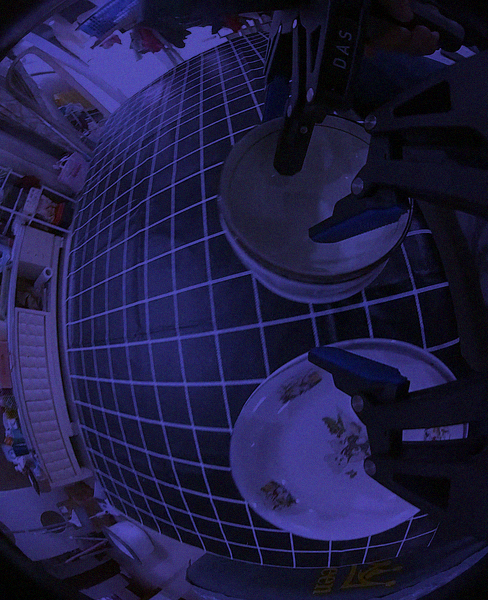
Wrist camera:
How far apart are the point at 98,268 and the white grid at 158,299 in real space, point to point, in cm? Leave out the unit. 16.4
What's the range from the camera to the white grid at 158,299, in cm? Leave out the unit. 25.2
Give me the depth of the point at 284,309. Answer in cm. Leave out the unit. 19.7
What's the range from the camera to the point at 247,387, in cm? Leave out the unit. 19.9
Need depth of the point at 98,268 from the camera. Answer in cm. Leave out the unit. 31.4
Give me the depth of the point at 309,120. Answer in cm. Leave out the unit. 9.5
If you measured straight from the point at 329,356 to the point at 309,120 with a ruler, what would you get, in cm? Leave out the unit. 12.4
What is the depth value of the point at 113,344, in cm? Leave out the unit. 27.5
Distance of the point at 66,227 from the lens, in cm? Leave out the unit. 124.8
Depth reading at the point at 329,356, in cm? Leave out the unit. 9.9
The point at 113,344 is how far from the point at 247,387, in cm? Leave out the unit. 20.6
